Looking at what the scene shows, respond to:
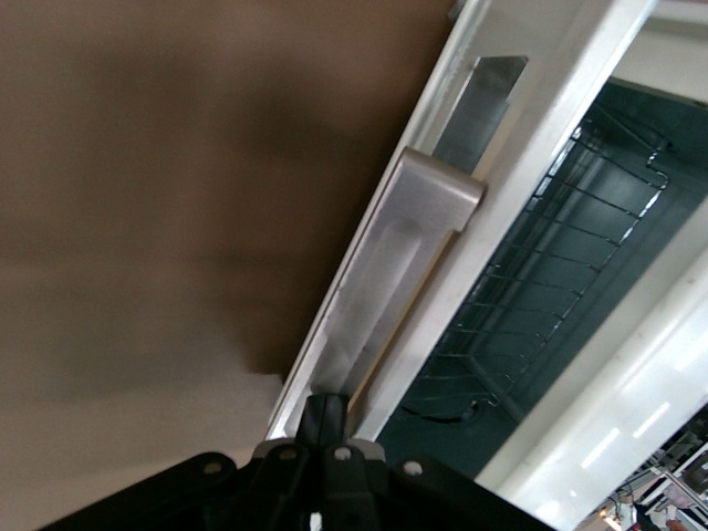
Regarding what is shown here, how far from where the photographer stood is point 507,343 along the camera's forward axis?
433mm

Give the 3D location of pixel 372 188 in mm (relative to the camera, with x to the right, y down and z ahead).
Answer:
(10, -58, 317)

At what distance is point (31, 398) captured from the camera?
0.909ft

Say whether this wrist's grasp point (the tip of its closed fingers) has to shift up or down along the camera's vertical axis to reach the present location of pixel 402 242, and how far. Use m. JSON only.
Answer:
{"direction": "up", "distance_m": 0.060}

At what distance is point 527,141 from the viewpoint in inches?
4.87

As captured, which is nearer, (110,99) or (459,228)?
(459,228)

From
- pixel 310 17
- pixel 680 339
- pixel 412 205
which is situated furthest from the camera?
pixel 310 17

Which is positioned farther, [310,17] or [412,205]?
[310,17]

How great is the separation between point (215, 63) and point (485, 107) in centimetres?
14.7

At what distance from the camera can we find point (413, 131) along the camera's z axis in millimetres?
263

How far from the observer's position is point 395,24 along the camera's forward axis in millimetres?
254

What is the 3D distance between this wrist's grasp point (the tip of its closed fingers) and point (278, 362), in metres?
0.231

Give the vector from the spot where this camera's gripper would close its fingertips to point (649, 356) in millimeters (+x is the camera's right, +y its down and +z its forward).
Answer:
(119, -19, 3)

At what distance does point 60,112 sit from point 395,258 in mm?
180

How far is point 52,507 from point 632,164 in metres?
0.553

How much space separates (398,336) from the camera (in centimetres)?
14.0

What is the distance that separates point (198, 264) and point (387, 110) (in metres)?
0.163

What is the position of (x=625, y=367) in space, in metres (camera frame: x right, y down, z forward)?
(0.100, 0.038, 0.158)

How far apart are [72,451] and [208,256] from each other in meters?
0.192

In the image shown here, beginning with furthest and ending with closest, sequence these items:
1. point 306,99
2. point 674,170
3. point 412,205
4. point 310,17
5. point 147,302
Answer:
point 674,170 > point 147,302 > point 306,99 > point 310,17 > point 412,205

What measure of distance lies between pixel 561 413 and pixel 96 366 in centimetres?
28.5

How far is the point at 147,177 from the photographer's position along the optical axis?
0.771 ft

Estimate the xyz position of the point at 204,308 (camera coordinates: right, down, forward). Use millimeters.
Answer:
(-111, 30, 304)

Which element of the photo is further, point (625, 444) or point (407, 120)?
point (407, 120)

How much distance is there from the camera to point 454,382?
411mm

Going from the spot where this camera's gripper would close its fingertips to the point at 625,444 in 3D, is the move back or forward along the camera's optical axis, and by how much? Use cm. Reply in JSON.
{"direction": "forward", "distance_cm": 3.8}

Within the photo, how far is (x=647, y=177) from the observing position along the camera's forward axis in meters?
0.359
